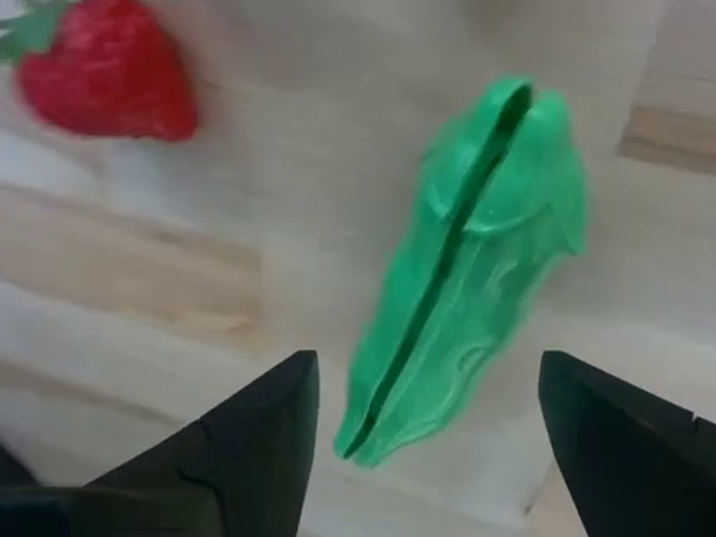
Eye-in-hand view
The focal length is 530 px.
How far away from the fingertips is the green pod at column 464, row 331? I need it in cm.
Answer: 1.1 cm
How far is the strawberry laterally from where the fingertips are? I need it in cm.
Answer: left: 6.9 cm
